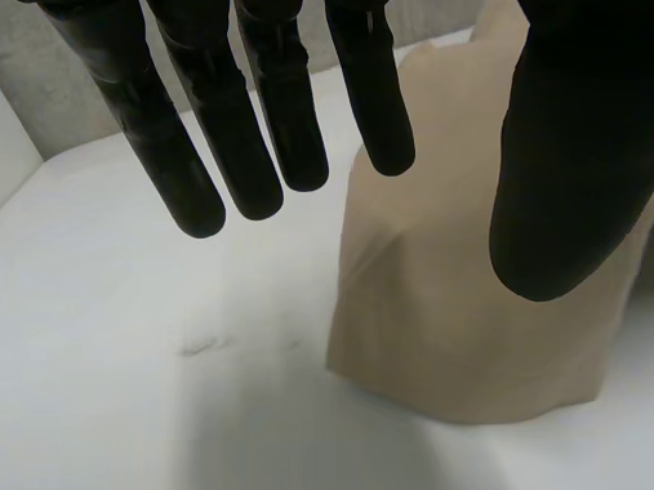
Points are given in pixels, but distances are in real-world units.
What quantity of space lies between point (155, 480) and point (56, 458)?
5.8cm

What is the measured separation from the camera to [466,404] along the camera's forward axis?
0.185m

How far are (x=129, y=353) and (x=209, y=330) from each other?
4.5cm

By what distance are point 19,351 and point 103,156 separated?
1.324ft

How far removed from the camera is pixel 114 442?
220 millimetres

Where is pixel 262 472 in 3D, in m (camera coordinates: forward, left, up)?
(0.187, 0.024, -0.085)

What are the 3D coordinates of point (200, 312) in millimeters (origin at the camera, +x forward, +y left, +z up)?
(286, 70, -38)

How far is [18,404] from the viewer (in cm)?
26.3

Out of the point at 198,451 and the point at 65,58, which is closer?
the point at 198,451

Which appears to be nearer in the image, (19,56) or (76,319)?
(76,319)

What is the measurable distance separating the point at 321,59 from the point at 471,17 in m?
0.238

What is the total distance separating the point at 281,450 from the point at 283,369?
0.142ft

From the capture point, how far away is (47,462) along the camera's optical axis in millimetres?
222

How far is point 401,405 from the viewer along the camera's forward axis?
197 mm

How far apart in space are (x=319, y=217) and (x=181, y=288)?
10.0cm

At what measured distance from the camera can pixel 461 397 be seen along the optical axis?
188 millimetres

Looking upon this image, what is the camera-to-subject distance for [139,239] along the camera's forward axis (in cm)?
39.7

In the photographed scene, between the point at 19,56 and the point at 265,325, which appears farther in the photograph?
the point at 19,56

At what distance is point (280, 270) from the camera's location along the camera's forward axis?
302mm

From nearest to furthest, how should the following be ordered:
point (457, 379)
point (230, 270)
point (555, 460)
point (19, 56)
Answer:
point (555, 460) → point (457, 379) → point (230, 270) → point (19, 56)

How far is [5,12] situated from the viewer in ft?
2.207

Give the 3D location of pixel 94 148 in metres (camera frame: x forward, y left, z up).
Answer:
(0.708, 0.316, 0.131)

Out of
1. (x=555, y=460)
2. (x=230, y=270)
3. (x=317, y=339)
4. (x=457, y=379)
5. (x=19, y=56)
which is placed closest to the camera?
(x=555, y=460)
